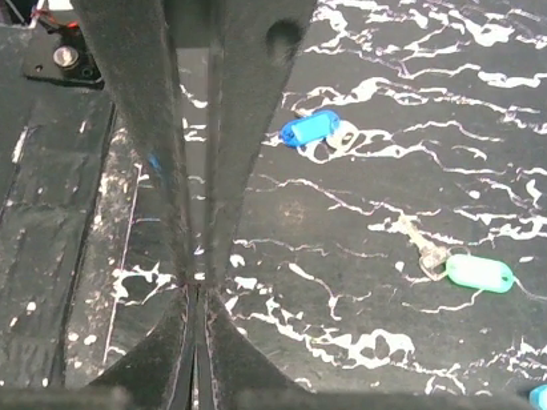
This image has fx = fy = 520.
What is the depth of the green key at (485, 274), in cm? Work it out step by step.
Physical size ≈ 5.0 cm
Edge pixels: (447, 267), (514, 280)
Size in pixels = sqrt((514 - 447)^2 + (280 - 267)^2) = 68 px
Distance from the camera = focal length * physical size / size in pixels = 520 * 5.0 / 68 = 38.2 cm
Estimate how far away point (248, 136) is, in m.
0.121
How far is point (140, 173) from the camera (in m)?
0.399
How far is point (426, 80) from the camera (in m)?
0.445
